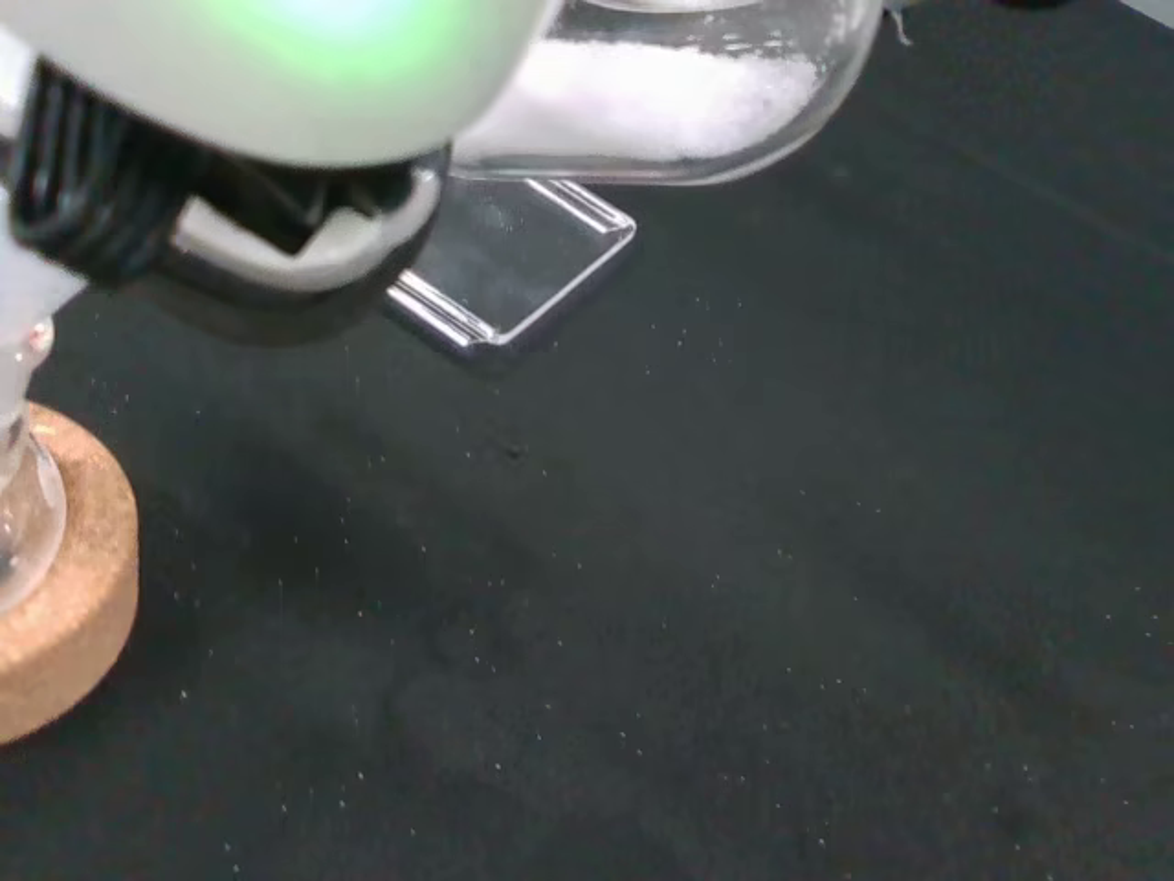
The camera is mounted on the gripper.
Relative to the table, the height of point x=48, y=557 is 3.1 cm.
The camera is 24.3 cm above the table.
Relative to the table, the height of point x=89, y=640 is 2.0 cm.
